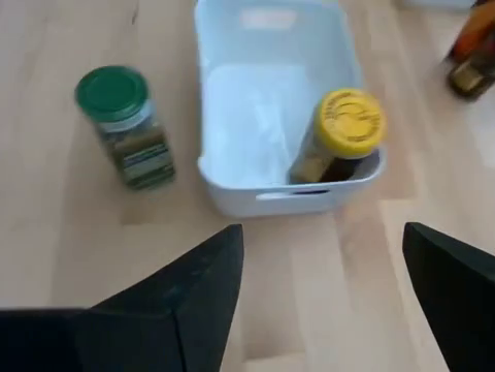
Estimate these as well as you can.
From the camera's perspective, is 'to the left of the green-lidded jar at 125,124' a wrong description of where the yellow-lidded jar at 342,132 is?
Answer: yes
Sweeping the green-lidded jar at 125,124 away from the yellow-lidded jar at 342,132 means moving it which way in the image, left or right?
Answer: left
